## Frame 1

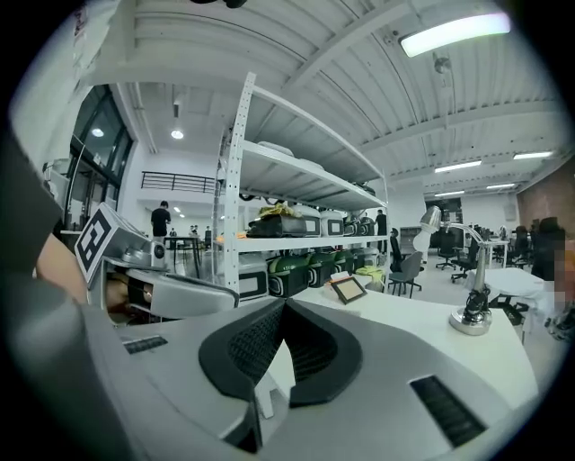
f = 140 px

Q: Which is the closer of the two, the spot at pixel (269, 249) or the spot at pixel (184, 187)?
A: the spot at pixel (269, 249)
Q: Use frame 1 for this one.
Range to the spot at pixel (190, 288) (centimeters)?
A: around 10 cm
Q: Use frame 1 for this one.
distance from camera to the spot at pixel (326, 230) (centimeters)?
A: around 110 cm
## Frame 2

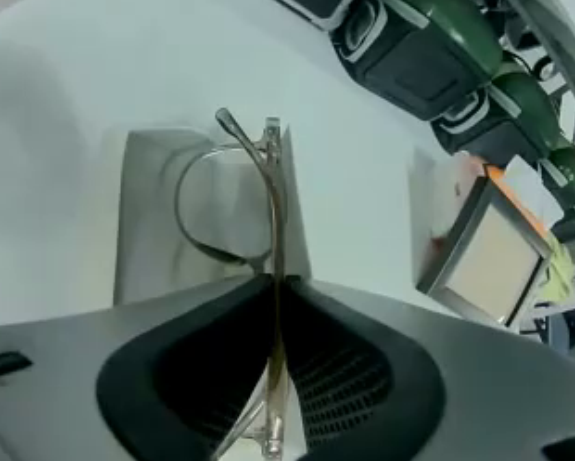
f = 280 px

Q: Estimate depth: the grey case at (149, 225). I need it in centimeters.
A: around 14 cm
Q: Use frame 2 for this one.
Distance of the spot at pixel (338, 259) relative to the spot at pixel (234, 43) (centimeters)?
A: around 20 cm
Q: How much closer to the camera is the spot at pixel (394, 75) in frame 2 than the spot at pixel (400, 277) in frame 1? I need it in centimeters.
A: 110 cm
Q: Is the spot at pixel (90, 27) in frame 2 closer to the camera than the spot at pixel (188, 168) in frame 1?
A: yep
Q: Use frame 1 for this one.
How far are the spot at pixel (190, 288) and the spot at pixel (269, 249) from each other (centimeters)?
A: around 46 cm
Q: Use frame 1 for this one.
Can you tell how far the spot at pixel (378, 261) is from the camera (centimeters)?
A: around 148 cm
